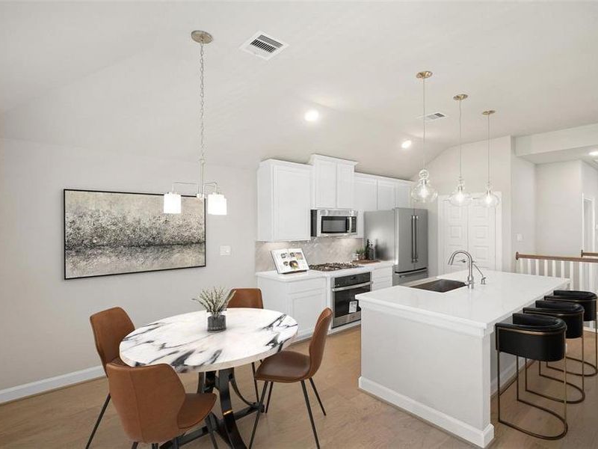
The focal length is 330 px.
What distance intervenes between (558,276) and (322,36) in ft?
17.4

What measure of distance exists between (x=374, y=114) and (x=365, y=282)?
241 centimetres

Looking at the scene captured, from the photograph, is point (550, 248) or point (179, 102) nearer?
point (179, 102)

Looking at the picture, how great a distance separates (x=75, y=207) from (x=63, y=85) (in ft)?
3.81

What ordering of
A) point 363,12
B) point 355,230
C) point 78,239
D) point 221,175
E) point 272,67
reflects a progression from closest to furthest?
point 363,12 < point 272,67 < point 78,239 < point 221,175 < point 355,230

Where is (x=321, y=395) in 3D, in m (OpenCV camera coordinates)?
(0.22, 1.54, 2.95)

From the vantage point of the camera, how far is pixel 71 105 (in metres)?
3.00

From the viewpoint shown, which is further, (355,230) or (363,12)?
(355,230)

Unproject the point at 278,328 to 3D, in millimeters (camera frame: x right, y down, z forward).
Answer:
(-138, 749, 2380)

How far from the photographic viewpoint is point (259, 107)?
11.8 feet

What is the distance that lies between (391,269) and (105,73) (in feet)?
14.6

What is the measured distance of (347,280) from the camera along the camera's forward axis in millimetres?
4711

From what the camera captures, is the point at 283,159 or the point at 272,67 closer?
the point at 272,67

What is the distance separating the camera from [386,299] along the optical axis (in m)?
2.78

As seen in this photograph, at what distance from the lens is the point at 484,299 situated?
8.90 feet

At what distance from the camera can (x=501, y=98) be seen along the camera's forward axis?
3.48 meters

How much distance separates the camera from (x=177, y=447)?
73.8 inches

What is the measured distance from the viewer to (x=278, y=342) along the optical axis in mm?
2113

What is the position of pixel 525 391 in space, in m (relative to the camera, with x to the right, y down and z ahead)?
(2.07, 1.51, 2.83)

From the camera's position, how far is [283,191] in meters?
4.52

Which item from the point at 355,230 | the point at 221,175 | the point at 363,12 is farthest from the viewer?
the point at 355,230

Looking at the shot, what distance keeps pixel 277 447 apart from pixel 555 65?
383cm

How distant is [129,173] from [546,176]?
6.77 metres
